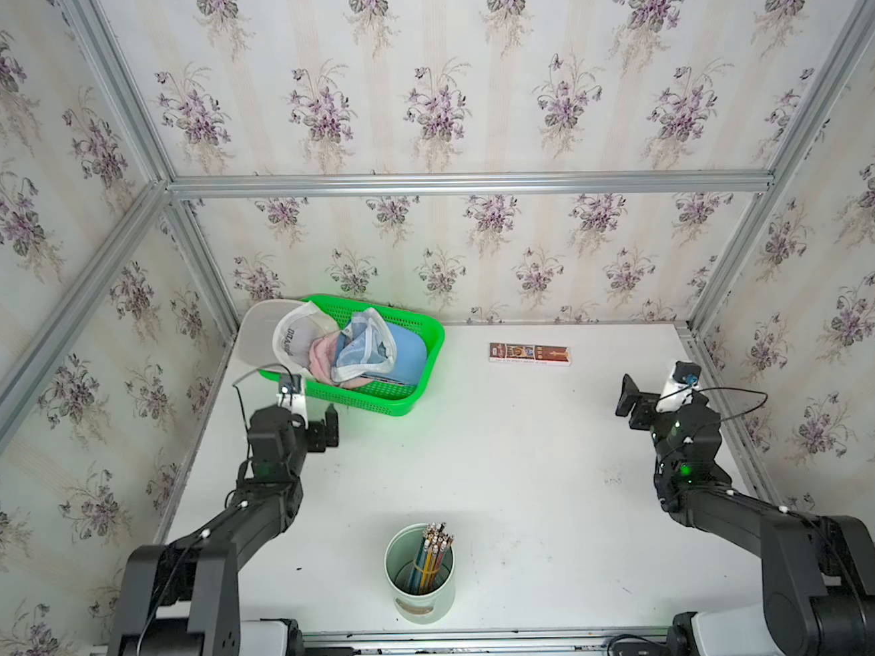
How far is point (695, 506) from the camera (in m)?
0.650
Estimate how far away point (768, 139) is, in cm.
93.2
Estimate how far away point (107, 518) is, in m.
0.815
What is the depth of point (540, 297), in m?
1.217
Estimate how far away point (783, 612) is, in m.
0.460
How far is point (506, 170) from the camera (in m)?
0.986
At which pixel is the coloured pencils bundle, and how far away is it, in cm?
(437, 542), 69.8 cm
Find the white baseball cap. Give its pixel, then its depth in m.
(275, 336), 1.058 m
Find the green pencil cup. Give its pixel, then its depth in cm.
(424, 608), 73.1 cm
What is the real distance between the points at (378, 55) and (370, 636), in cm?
96.7
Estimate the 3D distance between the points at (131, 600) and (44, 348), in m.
0.418
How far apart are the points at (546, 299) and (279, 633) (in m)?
0.915
